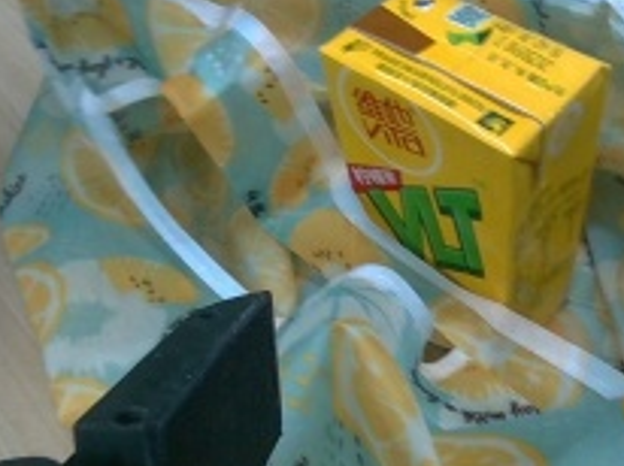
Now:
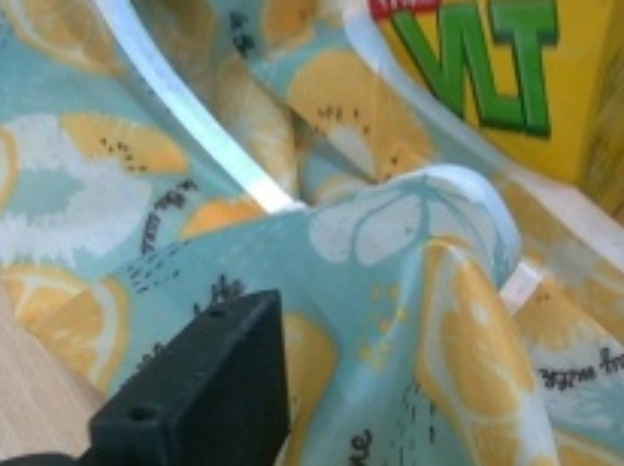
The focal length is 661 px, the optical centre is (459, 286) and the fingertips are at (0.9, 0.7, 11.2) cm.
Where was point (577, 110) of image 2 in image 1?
[500, 258]
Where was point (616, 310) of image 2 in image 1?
[529, 379]
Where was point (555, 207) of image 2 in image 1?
[487, 315]
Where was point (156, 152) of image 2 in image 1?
[171, 287]
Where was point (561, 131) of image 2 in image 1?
[492, 272]
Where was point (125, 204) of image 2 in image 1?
[146, 327]
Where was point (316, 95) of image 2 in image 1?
[311, 242]
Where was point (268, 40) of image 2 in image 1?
[274, 203]
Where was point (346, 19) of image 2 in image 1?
[333, 186]
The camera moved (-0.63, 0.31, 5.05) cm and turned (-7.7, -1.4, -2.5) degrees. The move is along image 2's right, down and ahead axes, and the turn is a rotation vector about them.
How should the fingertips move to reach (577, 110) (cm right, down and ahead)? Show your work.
In image 1: (500, 258)
Lens distortion: small
Without the rotation = (500, 258) rotated by (7.7, 1.4, 2.5) degrees = (520, 170)
Disparity in y = 170 − 110 = 60 px
Pixels from centre = 170 − 286 = -116 px
Depth = (focal length × move down − pixels from centre × move ahead) / disparity = (661 × 0.31 − (-116) × 5.05) / 60 = (204.91 − (-585.8)) / 60 = 790.71 / 60 = 13.2 cm
Right of the camera = (x − centre x) × depth / focal length = (577 − 459) × 13.2 / 661 = 2.4 cm
Down from the camera = (y − centre y) × depth / focal length = (110 − 286) × 13.2 / 661 = -3.5 cm
From the fingertips = (right, down, depth) − fingertips = (2.4, -3.5, 13.2) − (0.9, 0.7, 11.2) = (1.5, -4.2, 2.0) cm
Is that point where the fingertips would close? no
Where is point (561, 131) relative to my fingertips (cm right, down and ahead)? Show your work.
In image 1: (492, 272)
Lens distortion: small
Without the rotation = (492, 272) rotated by (7.7, 1.4, 2.5) degrees = (511, 184)
Disparity in y = 184 − 131 = 53 px
Pixels from centre = 184 − 286 = -102 px
Depth = (focal length × move down − pixels from centre × move ahead) / disparity = (661 × 0.31 − (-102) × 5.05) / 53 = (204.91 − (-515.1)) / 53 = 720.01 / 53 = 13.6 cm
Right of the camera = (x − centre x) × depth / focal length = (561 − 459) × 13.6 / 661 = 2.1 cm
Down from the camera = (y − centre y) × depth / focal length = (131 − 286) × 13.6 / 661 = -3.2 cm
From the fingertips = (right, down, depth) − fingertips = (2.1, -3.2, 13.6) − (0.9, 0.7, 11.2) = (1.2, -3.9, 2.4) cm
Is that point where the fingertips would close? no
